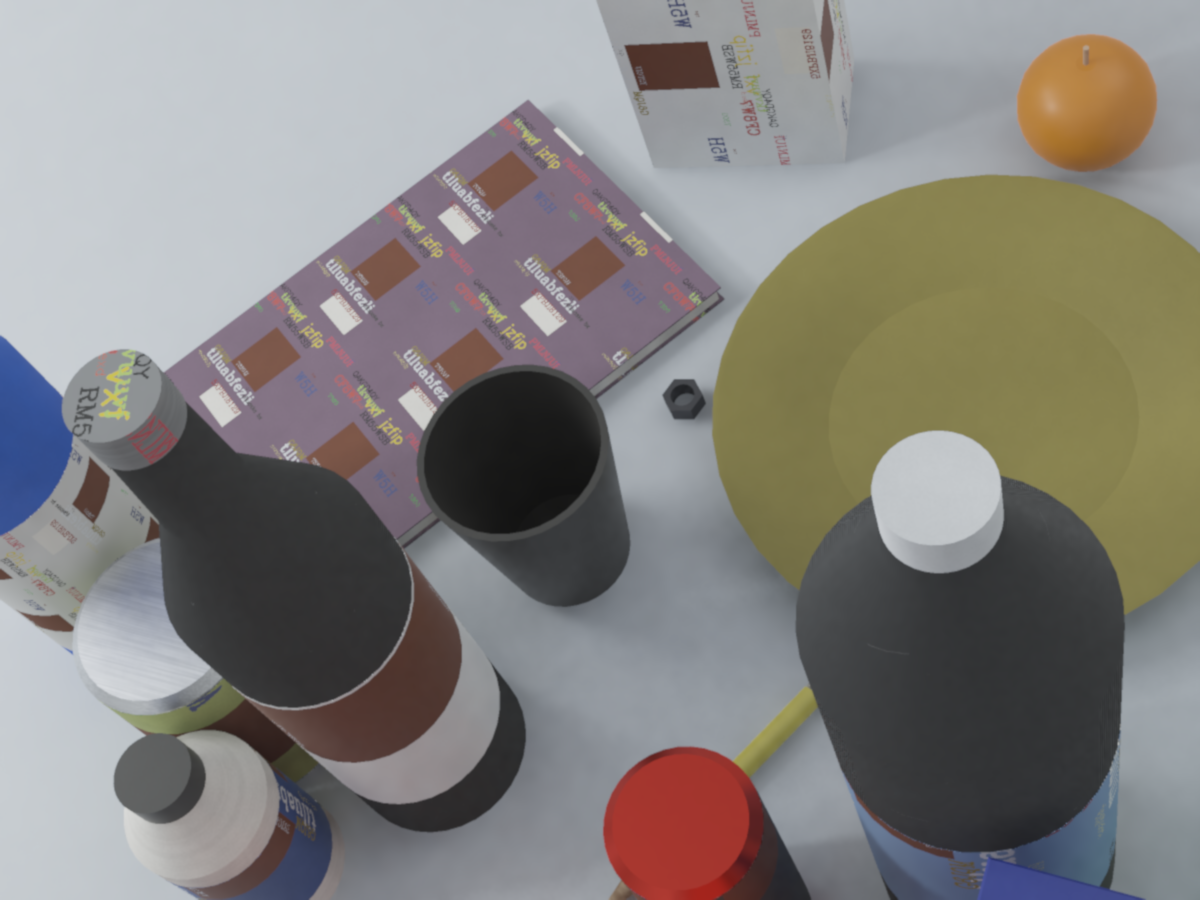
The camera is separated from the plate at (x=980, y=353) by 79.4cm.
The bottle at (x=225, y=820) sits 67.3cm from the camera.
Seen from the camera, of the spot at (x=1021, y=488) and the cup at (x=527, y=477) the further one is the cup at (x=527, y=477).
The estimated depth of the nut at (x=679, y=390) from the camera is 82.0cm.
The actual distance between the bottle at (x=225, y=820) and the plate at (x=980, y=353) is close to 37.0cm.
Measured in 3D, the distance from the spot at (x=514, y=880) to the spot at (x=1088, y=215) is 37.3cm.
